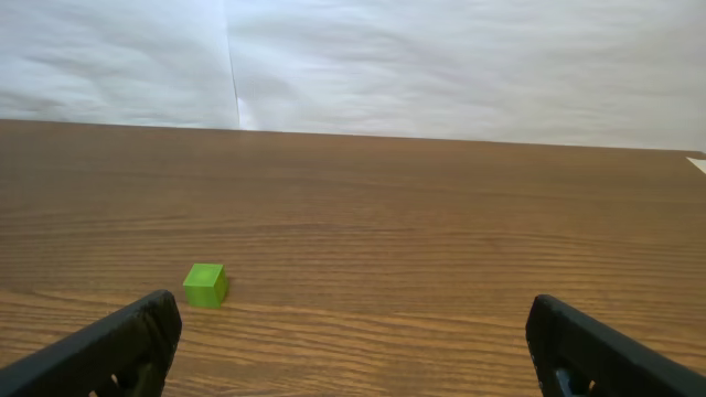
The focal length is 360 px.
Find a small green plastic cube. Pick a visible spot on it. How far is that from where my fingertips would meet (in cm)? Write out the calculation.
Where the fingertips would meet: at (352, 313), depth ≈ 9.9 cm
Small green plastic cube: at (206, 281), depth ≈ 30.0 cm
Forward = object depth - fingertip depth = 30.0 - 9.9 = 20.1 cm
Right of the fingertips ≈ -12.1 cm
Down from the fingertips ≈ 3.6 cm
Total distance = sqrt(forward^2 + right^2 + down^2) = sqrt(20.1^2 + (-12.1)^2 + 3.6^2) = 23.7 cm
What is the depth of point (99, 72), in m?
0.612
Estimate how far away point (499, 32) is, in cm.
53.9
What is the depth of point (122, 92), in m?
0.629
